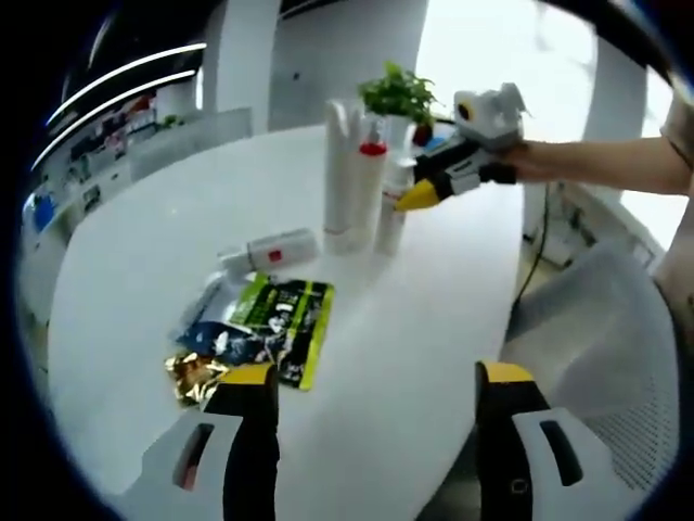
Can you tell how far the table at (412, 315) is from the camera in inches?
9.2 inches
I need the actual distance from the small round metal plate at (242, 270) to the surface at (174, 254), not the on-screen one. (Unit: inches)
not in the image
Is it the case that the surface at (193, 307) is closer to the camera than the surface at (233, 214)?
yes
